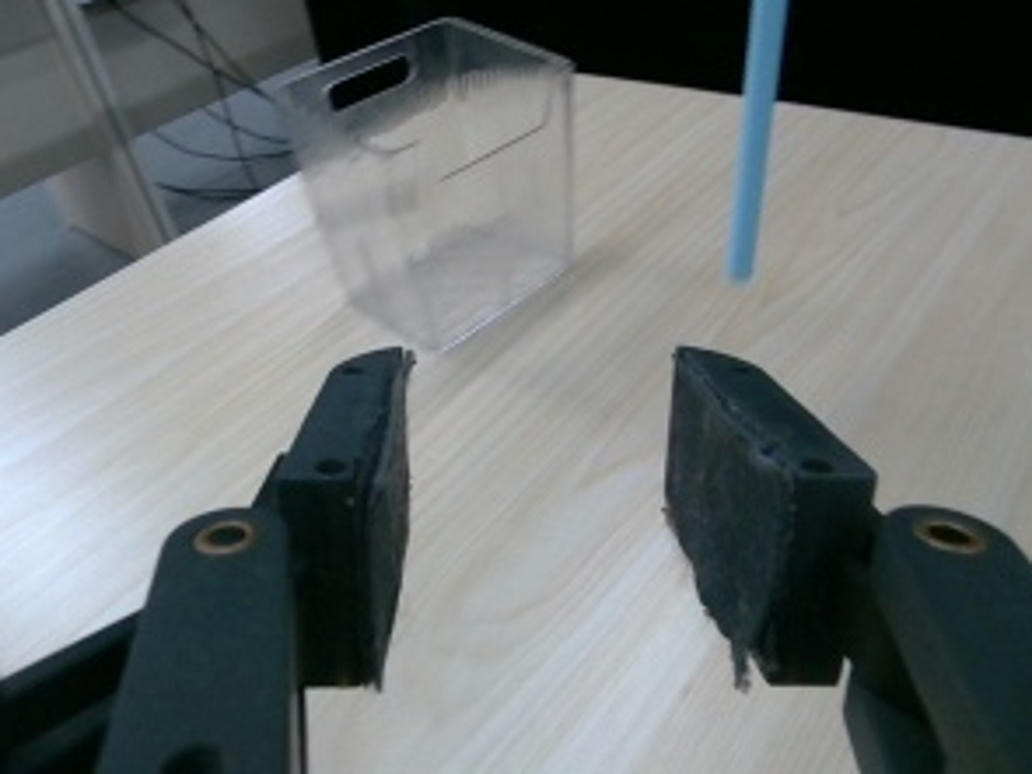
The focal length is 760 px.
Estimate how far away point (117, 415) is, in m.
0.356
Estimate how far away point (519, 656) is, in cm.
23.8
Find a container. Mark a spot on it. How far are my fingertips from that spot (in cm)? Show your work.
Where the fingertips would meet: at (544, 404), depth ≈ 11.4 cm
Container: at (432, 117), depth ≈ 39.7 cm
Forward = object depth - fingertip depth = 39.7 - 11.4 = 28.3 cm
Right of the fingertips ≈ -3.4 cm
Down from the fingertips ≈ -13.1 cm
Straight-line distance = √(forward² + right² + down²) = √(28.3² + (-3.4)² + (-13.1)²) = 31.4 cm
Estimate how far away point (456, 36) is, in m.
0.377
